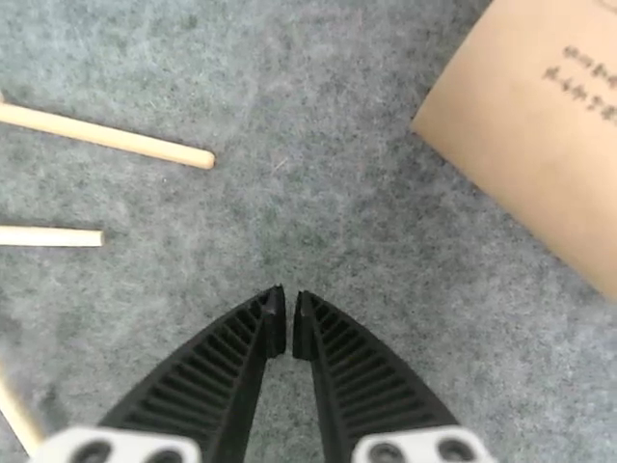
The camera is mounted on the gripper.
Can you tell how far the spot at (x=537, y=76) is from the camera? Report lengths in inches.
3.5 inches
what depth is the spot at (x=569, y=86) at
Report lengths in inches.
3.5 inches
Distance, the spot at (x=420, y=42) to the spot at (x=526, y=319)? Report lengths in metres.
0.097 metres
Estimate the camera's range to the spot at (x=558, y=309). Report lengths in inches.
5.6 inches
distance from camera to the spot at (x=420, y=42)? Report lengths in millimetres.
146 millimetres
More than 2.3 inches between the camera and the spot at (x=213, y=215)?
Yes
